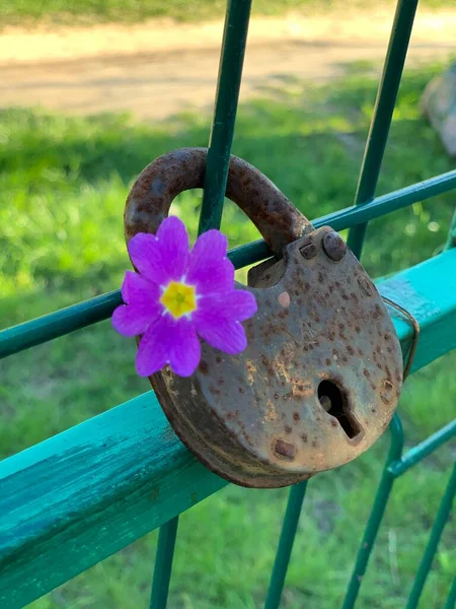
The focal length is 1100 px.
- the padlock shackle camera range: 361 millimetres
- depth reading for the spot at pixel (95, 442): 358 millimetres
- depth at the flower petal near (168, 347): 296 millimetres
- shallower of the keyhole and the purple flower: the purple flower
